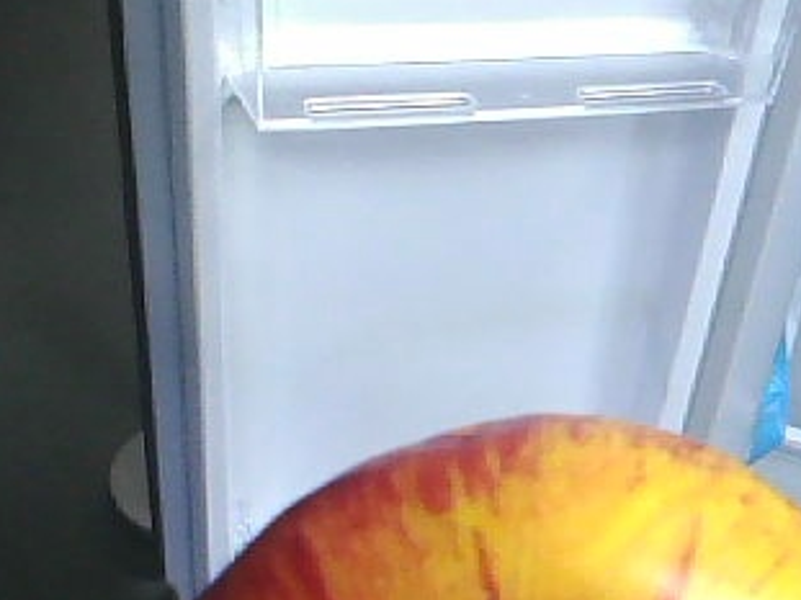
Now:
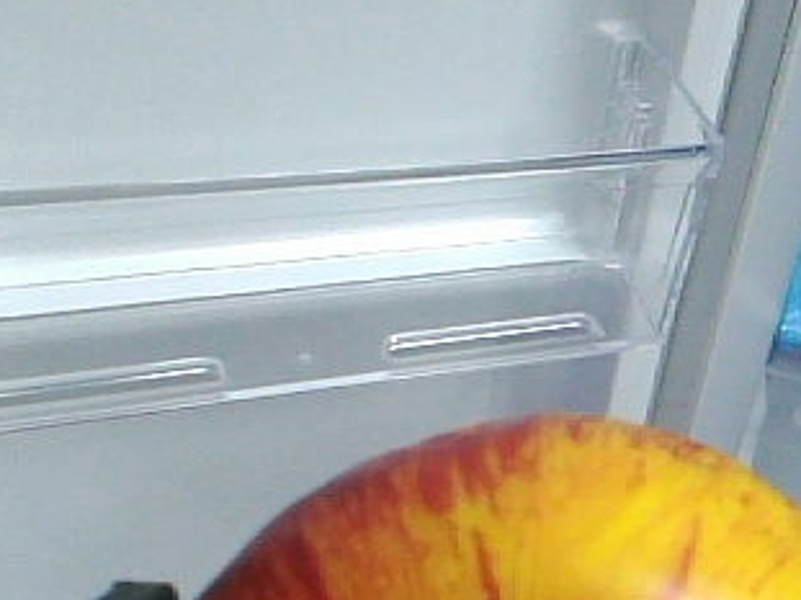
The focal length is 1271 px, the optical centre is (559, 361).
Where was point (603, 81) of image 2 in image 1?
out of view
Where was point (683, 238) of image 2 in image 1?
[785, 34]
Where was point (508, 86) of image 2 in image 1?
out of view
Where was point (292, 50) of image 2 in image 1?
out of view
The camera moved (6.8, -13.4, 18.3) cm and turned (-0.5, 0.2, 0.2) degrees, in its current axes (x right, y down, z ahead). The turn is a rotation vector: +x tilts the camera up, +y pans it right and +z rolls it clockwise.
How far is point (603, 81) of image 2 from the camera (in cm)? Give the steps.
In image 1: out of view, so can't triangulate
Depth by eye ≈ 48.1 cm
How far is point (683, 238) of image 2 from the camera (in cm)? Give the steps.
In image 1: (785, 34)
Lens distortion: small
With the camera's turn undone = (785, 34) rotated by (0.5, -0.2, -0.2) degrees = (780, 22)
Parallax in y = 22 − 238 = -216 px
Pixels from centre = 22 − 361 = -339 px
Depth = (focal length × move down − pixels from centre × move ahead) ÷ parallax = (1271 × (-13.4) − (-339) × 18.3) ÷ (-216) = (-17031.4 − (-6203.7)) ÷ (-216) = -10827.7 ÷ (-216) = 50.1 cm
